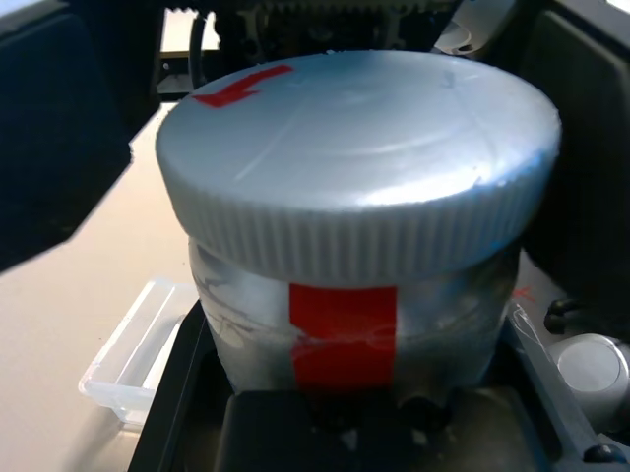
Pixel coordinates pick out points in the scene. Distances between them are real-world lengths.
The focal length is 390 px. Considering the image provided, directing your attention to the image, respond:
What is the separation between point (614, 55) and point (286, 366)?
6.8 centimetres

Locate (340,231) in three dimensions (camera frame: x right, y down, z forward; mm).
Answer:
(3, -1, 47)

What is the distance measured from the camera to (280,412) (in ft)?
0.20

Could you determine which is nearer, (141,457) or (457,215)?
(457,215)

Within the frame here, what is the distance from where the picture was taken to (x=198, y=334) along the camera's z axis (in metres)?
0.09

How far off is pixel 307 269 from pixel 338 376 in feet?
0.07

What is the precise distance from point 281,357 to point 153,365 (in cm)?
24.2

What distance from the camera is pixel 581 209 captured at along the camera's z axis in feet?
0.20

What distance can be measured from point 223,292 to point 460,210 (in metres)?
0.04

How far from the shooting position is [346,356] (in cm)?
6.0

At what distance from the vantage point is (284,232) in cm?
4.8

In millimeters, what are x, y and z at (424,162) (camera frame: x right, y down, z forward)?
(14, -10, 49)

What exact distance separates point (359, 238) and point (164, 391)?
62 millimetres

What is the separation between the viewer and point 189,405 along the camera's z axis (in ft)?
0.26

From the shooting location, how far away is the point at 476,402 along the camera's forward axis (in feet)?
0.20

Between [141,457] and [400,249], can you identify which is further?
[141,457]

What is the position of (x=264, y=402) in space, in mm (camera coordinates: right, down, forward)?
(-8, 27, 62)

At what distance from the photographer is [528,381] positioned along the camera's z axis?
0.07m

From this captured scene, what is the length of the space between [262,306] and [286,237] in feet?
0.05

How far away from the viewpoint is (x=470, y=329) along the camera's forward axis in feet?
0.20
